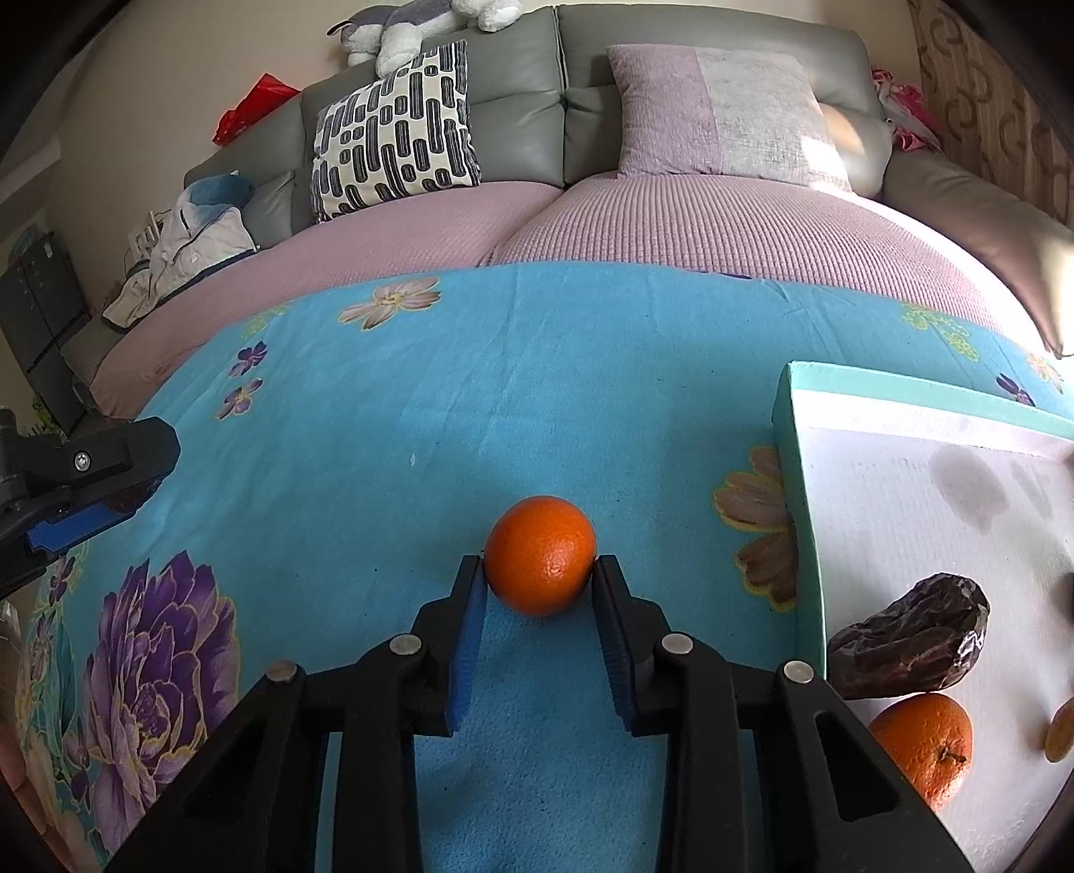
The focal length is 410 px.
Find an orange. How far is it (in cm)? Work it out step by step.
Pixel: (541, 546)
Opposite edges: (512, 610), (567, 501)
Size in the image = sqrt((567 - 512)^2 + (610 - 501)^2) = 122 px
Real size: about 3.5 cm
Distance from the camera = focal length * real size / size in the image = 410 * 3.5 / 122 = 11.8 cm
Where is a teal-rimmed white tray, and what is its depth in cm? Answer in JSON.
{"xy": [795, 471], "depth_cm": 11.3}
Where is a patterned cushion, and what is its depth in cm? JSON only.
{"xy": [396, 135], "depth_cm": 58.0}
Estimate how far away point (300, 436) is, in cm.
20.3
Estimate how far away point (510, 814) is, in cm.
8.1
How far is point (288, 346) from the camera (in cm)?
28.1
